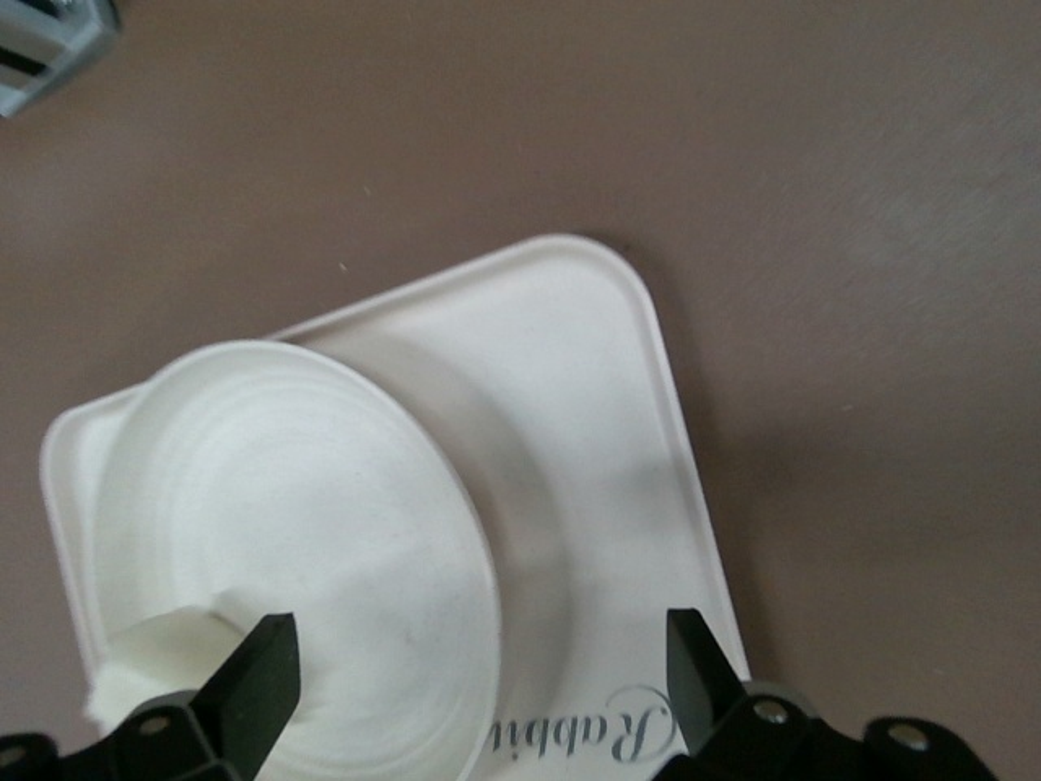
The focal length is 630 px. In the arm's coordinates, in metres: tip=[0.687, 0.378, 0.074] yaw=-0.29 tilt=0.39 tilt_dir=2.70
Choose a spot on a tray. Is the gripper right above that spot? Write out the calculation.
Tray: pixel (604, 407)
Going straight down, the gripper lands at: (564, 548)
Error right in the picture ≈ 0.015 m
Error up in the picture ≈ 0.050 m
Picture right, in the arm's axes = (cos(yaw), sin(yaw)) = (cos(-0.29), sin(-0.29)) = (0.958, -0.286)
Picture up, in the arm's axes = (-sin(yaw), cos(yaw)) = (0.286, 0.958)
Move = error right × picture right + error up × picture up = 0.015 × (0.958, -0.286) + 0.050 × (0.286, 0.958) = (0.029, 0.044) m
Goal = tip + move = (0.687, 0.378) + (0.029, 0.044) = (0.716, 0.422) m
Length of the move = √(0.029² + 0.044²) = 0.053 m
Lined up (within 0.02 m)? 0.053 ≥ 0.02, so no
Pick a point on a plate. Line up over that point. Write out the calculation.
Plate: pixel (309, 487)
Going straight down, the gripper lands at: (564, 548)
Error right in the picture ≈ -0.111 m
Error up in the picture ≈ 0.015 m
Picture right, in the arm's axes = (cos(yaw), sin(yaw)) = (cos(-0.29), sin(-0.29)) = (0.958, -0.286)
Picture up, in the arm's axes = (-sin(yaw), cos(yaw)) = (0.286, 0.958)
Move = error right × picture right + error up × picture up = -0.111 × (0.958, -0.286) + 0.015 × (0.286, 0.958) = (-0.102, 0.046) m
Goal = tip + move = (0.687, 0.378) + (-0.102, 0.046) = (0.585, 0.424) m
Length of the move = √((-0.102)² + 0.046²) = 0.112 m
Lined up before the move (within 0.02 m)? 0.112 ≥ 0.02, so no
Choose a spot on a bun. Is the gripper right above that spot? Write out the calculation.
Bun: pixel (148, 648)
Going straight down, the gripper lands at: (564, 548)
Error right in the picture ≈ -0.167 m
Error up in the picture ≈ -0.050 m
Picture right, in the arm's axes = (cos(yaw), sin(yaw)) = (cos(-0.29), sin(-0.29)) = (0.958, -0.286)
Picture up, in the arm's axes = (-sin(yaw), cos(yaw)) = (0.286, 0.958)
Move = error right × picture right + error up × picture up = -0.167 × (0.958, -0.286) + (-0.050) × (0.286, 0.958) = (-0.174, 0.000) m
Goal = tip + move = (0.687, 0.378) + (-0.174, 0.000) = (0.513, 0.378) m
Length of the move = √((-0.174)² + 0.000²) = 0.174 m
Lined up (within 0.02 m)? 0.174 ≥ 0.02, so no
